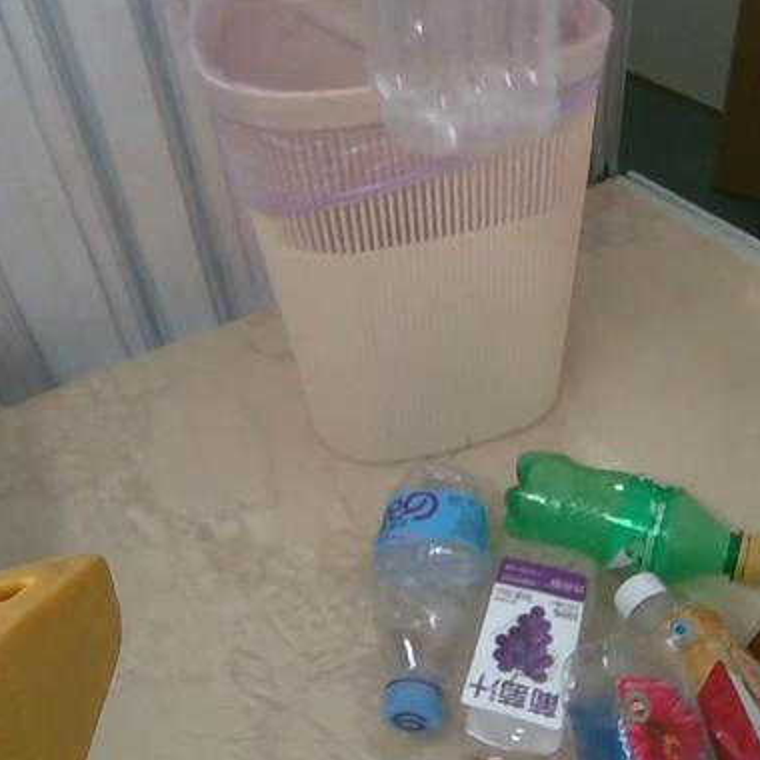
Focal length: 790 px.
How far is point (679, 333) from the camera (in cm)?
69.5
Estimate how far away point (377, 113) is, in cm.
39.1
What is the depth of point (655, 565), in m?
0.47
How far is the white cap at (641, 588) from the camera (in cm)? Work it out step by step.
Actual span ~ 2.9 cm
Edges: (617, 606), (657, 578)
Span in pixels = sqrt((657 - 617)**2 + (606 - 578)**2) = 49 px
Distance = focal length * actual span / span in pixels = 790 * 2.9 / 49 = 46.8 cm
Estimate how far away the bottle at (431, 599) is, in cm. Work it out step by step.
Actual span ~ 16.7 cm
Edges: (431, 463), (431, 733)
Span in pixels = 733 - 463 = 270 px
Distance = focal length * actual span / span in pixels = 790 * 16.7 / 270 = 48.9 cm
